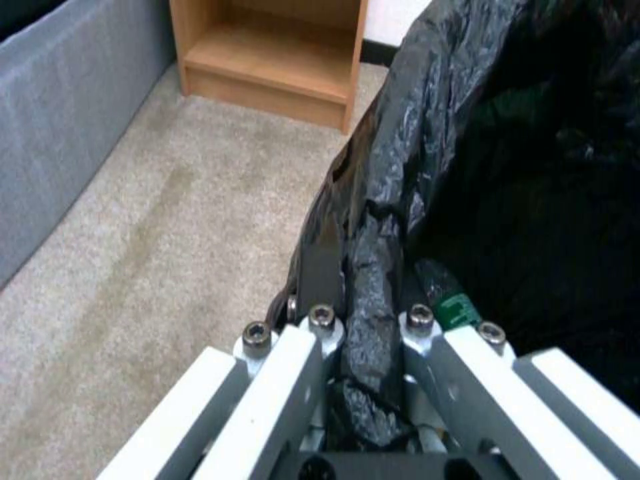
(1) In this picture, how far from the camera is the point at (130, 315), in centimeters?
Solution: 44.6 cm from the camera.
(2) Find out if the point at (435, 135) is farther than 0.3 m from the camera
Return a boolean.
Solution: False
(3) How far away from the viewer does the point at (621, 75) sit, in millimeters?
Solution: The depth is 158 mm.
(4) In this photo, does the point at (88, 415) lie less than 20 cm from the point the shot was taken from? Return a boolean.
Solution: False
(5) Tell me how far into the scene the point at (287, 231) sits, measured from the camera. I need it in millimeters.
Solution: Roughly 568 mm.
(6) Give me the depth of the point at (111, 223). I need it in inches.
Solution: Depth: 20.8 in.
